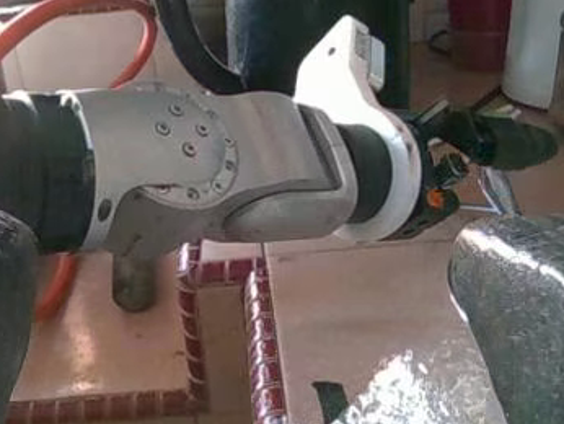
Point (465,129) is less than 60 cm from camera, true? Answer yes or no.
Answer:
Yes.
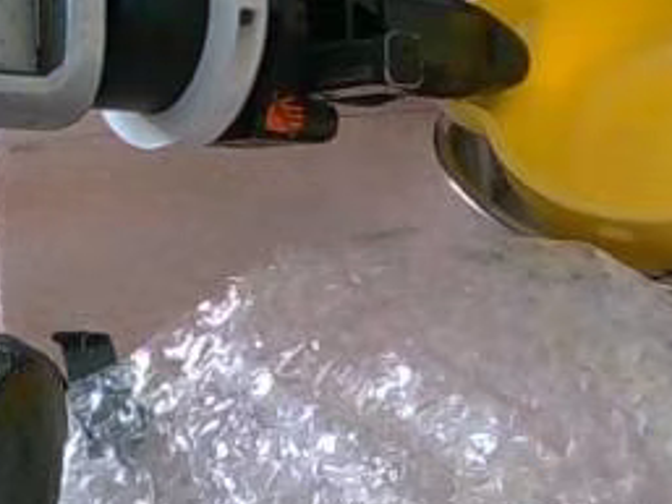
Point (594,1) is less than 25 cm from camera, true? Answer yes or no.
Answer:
No.
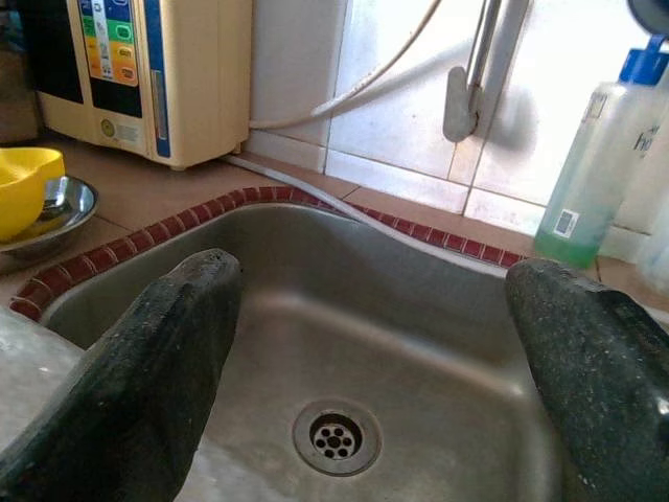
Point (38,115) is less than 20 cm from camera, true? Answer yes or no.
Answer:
No.
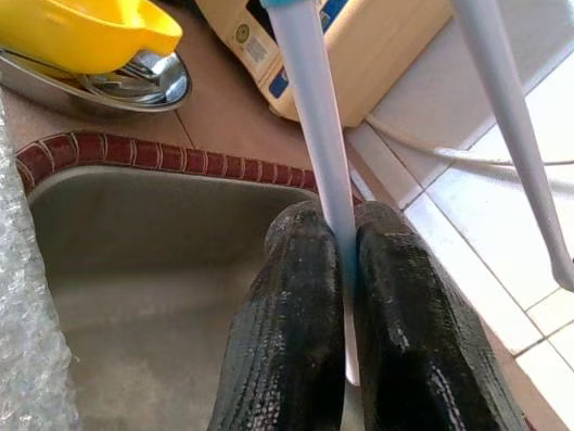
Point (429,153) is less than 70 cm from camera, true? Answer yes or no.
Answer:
Yes.
